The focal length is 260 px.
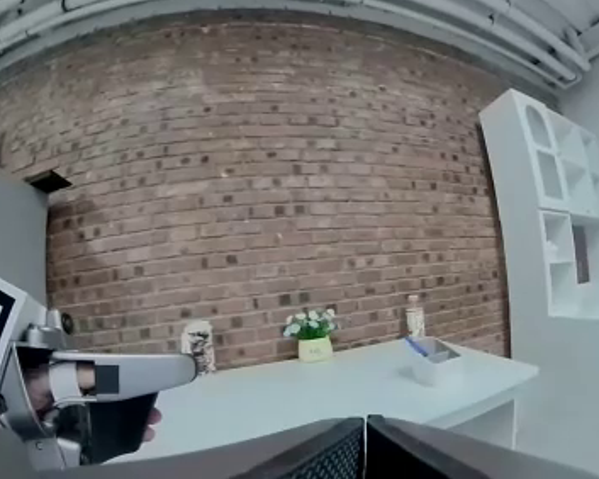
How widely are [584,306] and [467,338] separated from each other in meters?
0.663

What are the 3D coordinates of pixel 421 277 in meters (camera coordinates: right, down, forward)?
(0.540, 0.160, 1.047)

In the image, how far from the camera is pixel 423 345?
56.5 cm

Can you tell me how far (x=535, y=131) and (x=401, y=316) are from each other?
1186 millimetres

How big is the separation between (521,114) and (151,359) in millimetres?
1568

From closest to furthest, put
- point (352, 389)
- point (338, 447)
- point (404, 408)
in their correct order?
point (338, 447) < point (404, 408) < point (352, 389)

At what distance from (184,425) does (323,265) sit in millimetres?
716

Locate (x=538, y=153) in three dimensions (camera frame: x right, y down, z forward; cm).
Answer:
(113.0, -49.6, 92.4)

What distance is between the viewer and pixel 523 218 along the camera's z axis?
3.081ft

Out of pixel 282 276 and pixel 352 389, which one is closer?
pixel 352 389

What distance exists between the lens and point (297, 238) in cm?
103.1

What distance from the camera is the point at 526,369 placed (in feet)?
1.314

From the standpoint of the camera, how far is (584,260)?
1133 millimetres

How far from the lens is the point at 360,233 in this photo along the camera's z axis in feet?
3.472

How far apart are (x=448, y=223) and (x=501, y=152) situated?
0.500m

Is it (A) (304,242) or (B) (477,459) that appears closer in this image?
(B) (477,459)

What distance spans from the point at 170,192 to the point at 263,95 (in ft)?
1.867

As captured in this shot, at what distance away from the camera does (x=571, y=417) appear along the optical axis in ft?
1.778

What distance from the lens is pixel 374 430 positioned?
7.9 centimetres

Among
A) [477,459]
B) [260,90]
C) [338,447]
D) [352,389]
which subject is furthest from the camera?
[260,90]

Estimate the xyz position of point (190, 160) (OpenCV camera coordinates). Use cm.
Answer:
(-44.0, -32.1, 105.6)

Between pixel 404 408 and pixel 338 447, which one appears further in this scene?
pixel 404 408

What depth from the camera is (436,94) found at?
1267mm
